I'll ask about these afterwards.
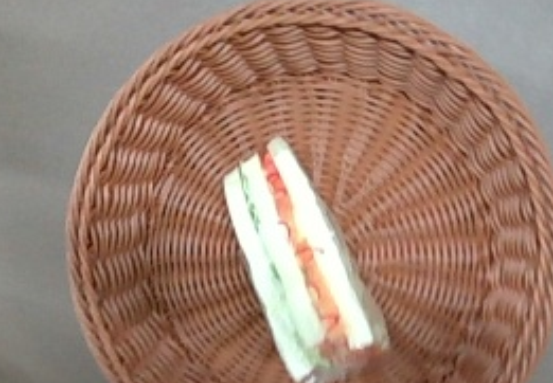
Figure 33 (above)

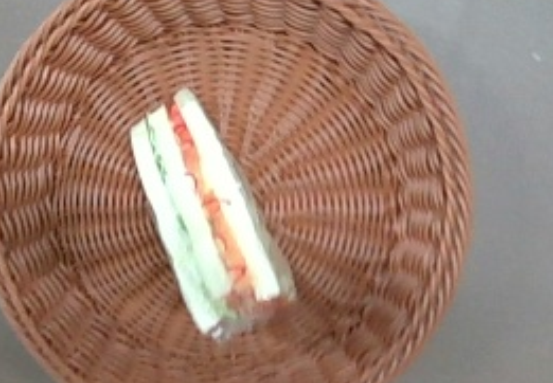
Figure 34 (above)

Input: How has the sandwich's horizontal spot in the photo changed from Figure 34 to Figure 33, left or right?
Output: right
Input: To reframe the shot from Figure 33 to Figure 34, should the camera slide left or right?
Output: right
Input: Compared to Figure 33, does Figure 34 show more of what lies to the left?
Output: no
